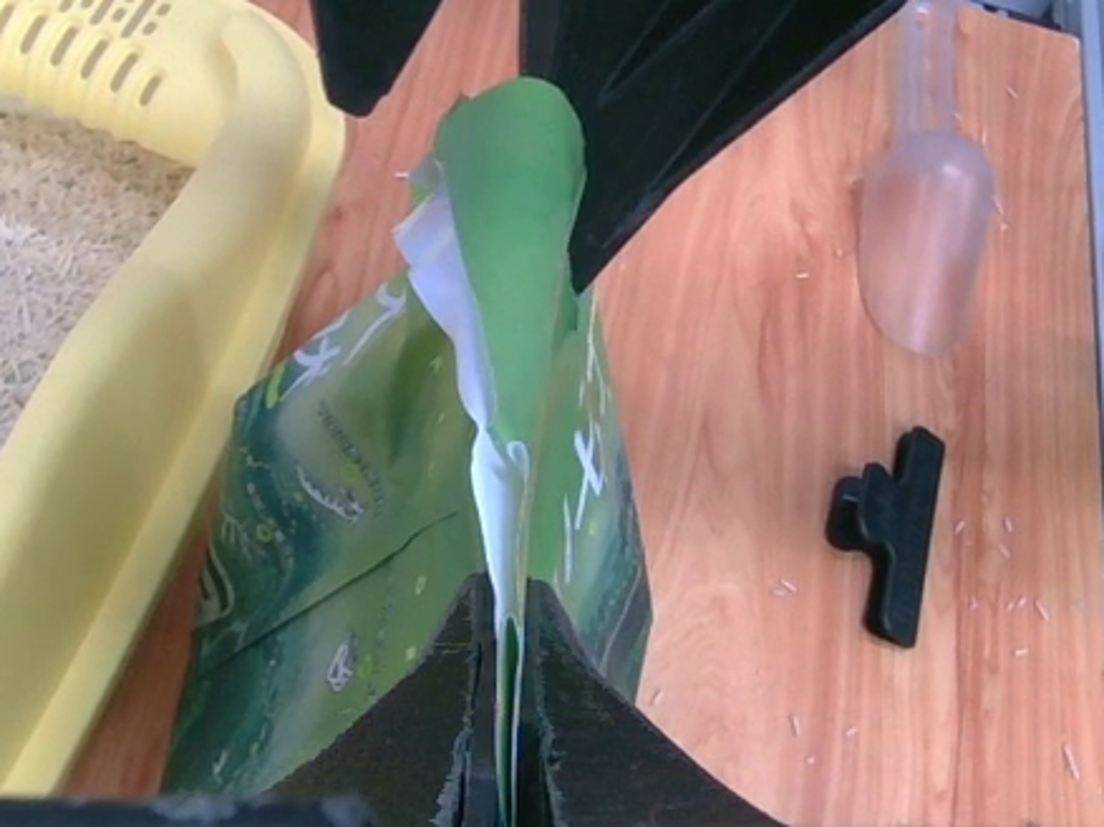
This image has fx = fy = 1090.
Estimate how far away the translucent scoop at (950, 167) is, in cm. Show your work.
Physical size ~ 5.1 cm
Edges: (885, 153), (991, 176)
Size in the image = sqrt((991 - 885)**2 + (176 - 153)**2) = 108 px
Depth = focal length * physical size / size in the image = 1090 * 5.1 / 108 = 51.5 cm
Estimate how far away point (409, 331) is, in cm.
24.8
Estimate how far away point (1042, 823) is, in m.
0.423
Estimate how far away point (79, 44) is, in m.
0.393
